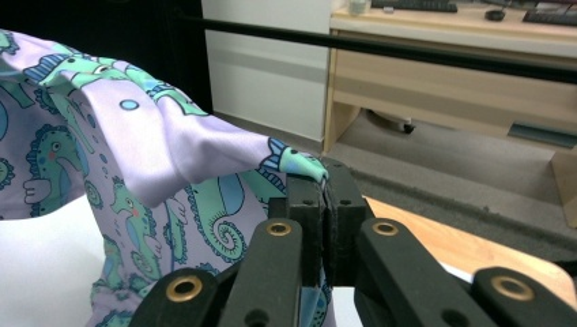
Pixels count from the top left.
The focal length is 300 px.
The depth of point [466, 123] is 126 centimeters.
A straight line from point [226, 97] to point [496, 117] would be 140 centimeters long.
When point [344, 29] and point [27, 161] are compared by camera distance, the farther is point [344, 29].
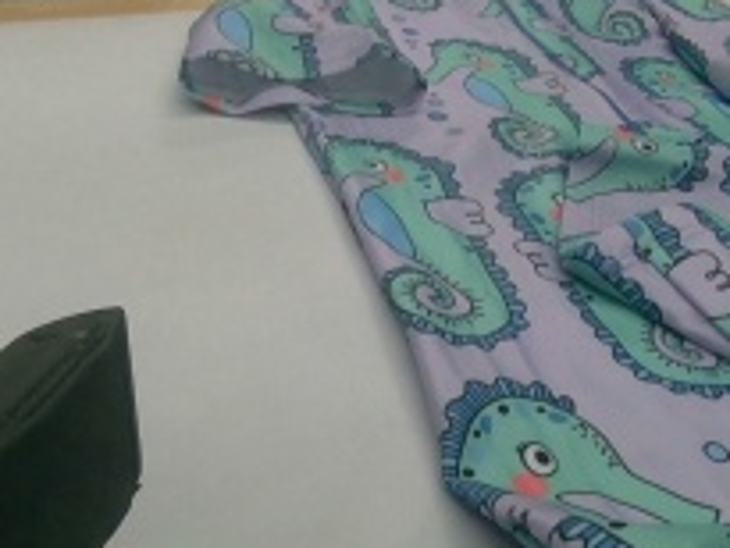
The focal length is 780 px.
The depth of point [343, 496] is 17 centimeters.
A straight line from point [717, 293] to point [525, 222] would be 7 centimeters long.
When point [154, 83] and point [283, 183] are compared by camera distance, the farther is point [154, 83].
